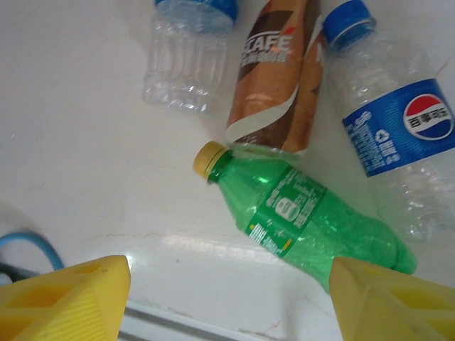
Q1. Reading the picture like a line of English text, which of the green bottle near (313,221) or the Pepsi bottle near (398,121) would you reach first?
A1. The green bottle

Q2. To bring the green bottle near (313,221) horizontally closer to the Pepsi bottle near (398,121), is moving it rightward in the image the wrong way?
A2. No

Q3. If detections are sorted by top-left-origin y in ascending order, which comes first, the green bottle near (313,221) or the Pepsi bottle near (398,121)?
A3. The Pepsi bottle

